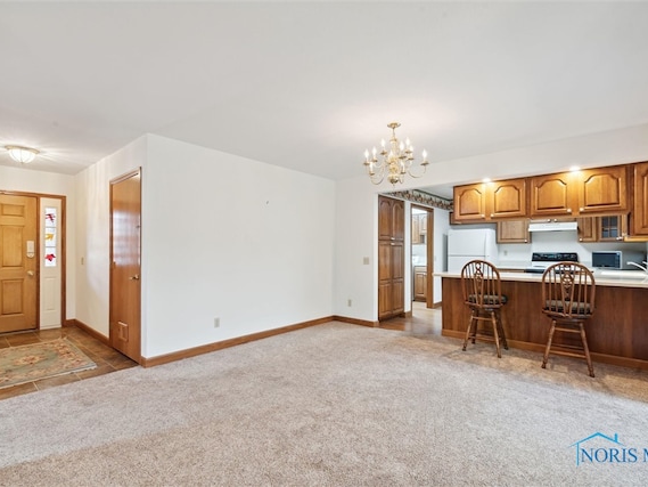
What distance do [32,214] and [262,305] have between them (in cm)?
376

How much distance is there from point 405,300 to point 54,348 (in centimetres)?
509

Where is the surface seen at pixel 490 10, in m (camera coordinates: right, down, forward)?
(0.83, -1.16, 1.70)

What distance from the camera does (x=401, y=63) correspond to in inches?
86.0

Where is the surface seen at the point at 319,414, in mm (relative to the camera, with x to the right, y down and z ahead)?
(-31, 1219, 2462)

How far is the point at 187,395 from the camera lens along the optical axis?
2.83 metres

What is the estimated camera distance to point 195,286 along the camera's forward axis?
3.93 meters

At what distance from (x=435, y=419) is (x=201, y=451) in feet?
5.03

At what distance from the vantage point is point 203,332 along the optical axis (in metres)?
3.99

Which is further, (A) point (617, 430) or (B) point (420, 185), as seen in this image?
(B) point (420, 185)

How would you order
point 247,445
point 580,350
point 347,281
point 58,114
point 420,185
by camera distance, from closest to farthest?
point 247,445 → point 58,114 → point 580,350 → point 420,185 → point 347,281

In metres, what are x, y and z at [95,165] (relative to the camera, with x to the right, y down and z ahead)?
(-3.13, -1.06, 4.81)

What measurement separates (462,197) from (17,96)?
4709 millimetres

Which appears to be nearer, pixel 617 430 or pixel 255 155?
pixel 617 430

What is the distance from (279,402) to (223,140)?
269 cm

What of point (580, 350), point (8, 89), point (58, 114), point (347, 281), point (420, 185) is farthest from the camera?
point (347, 281)

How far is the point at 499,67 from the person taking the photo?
2.22m

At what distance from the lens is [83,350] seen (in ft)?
13.5

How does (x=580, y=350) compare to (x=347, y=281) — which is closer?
(x=580, y=350)

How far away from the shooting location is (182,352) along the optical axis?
3.77m

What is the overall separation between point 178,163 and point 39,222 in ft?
10.2

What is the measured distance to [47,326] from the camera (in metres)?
5.29

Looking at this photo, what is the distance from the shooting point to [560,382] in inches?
118
